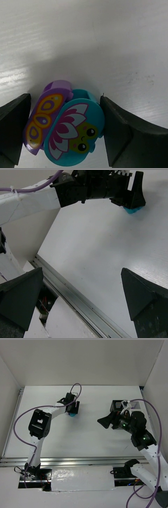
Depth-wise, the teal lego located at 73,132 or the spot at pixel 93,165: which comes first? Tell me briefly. The nearer one is the teal lego located at 73,132.
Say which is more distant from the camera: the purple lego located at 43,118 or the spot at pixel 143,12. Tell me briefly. That's the spot at pixel 143,12.
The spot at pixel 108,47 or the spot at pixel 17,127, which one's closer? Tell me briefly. The spot at pixel 17,127 sits closer.
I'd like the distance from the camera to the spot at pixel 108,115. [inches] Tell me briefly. Depth: 4.8 in.
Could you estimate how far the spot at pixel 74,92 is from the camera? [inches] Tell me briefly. 5.5 in from the camera.
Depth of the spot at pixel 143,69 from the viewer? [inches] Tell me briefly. About 6.1 in.
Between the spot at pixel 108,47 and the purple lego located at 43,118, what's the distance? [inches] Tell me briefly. The distance is about 3.4 in.
